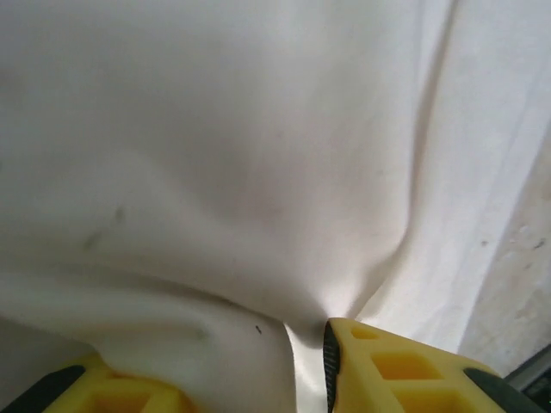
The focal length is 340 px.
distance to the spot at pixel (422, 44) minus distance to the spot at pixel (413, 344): 0.026 meters.
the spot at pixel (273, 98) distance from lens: 0.081 meters.
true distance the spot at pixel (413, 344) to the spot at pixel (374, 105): 0.065 meters.
